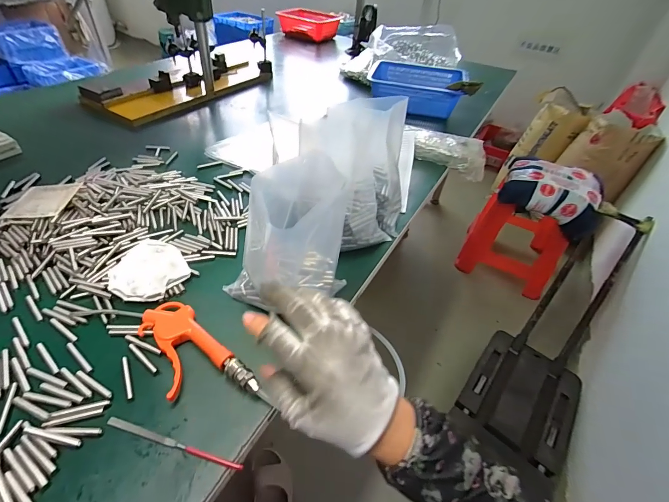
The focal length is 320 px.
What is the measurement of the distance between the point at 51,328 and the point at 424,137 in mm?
870

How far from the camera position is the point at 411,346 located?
171.8cm

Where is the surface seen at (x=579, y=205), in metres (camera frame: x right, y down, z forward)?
(0.908, -0.169, 1.230)

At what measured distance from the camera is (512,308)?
53.66 inches

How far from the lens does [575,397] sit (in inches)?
43.66

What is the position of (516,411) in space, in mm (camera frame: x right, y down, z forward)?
(580, 511, 1058)

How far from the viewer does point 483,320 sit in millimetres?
1470

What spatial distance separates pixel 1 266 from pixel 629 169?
7.121 feet

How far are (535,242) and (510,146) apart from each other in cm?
103.7

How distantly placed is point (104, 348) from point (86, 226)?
254mm

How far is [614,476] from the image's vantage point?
81.1cm

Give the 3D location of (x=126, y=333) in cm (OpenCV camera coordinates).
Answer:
(-27.6, 10.9, 42.4)

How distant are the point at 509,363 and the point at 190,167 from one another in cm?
119.5

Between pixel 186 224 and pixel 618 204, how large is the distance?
1.921m

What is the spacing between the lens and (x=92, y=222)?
55.1 centimetres

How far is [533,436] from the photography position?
1016 mm

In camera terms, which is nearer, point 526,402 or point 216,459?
point 216,459

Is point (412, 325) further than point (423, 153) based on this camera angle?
Yes

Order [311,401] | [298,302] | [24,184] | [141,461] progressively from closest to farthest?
[311,401] → [298,302] → [141,461] → [24,184]

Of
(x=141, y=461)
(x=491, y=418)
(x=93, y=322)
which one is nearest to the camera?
(x=141, y=461)

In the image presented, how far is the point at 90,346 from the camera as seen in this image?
406 millimetres

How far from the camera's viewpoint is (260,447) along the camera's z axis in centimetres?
95.2

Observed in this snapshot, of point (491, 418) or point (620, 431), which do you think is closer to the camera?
point (620, 431)
